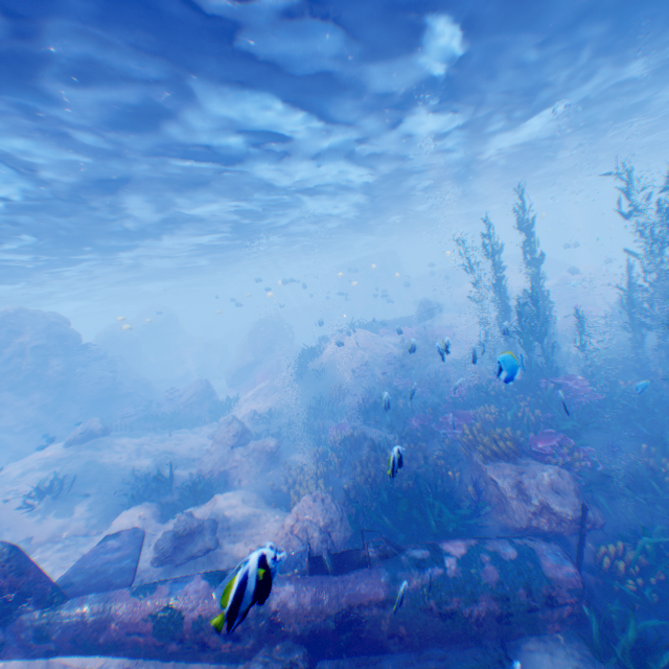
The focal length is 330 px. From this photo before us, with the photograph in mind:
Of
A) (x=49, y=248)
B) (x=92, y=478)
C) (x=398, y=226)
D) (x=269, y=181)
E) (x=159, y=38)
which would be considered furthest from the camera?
(x=398, y=226)

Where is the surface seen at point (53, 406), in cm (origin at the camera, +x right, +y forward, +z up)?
(-1741, 2075, -444)

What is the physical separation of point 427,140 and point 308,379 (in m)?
14.8

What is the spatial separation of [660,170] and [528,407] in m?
52.8

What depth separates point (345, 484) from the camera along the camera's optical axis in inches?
407

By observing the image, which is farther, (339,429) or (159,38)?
(339,429)

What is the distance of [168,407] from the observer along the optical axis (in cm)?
2225

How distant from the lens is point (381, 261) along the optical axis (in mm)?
48219

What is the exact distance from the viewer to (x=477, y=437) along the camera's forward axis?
30.3 feet

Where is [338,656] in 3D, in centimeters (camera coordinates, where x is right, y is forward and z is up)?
(6, 558, -538)

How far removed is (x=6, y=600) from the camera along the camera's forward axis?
18.1 feet

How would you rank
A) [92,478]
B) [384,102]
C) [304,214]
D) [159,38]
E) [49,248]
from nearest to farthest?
[159,38] → [384,102] → [92,478] → [49,248] → [304,214]

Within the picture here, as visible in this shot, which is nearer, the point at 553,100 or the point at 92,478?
the point at 92,478

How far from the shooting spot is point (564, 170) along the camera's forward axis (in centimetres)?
3022

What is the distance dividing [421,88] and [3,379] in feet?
84.2

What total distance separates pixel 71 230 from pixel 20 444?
13241 mm

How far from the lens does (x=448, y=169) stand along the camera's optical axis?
72.1 feet

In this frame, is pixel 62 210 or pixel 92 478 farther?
pixel 62 210

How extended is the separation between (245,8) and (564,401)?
14415mm

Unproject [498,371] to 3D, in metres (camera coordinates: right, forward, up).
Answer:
(2.33, 4.77, -0.53)

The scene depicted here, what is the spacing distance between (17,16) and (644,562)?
52.0ft

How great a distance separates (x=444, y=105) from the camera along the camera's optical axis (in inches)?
525

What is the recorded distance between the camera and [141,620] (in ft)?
18.1
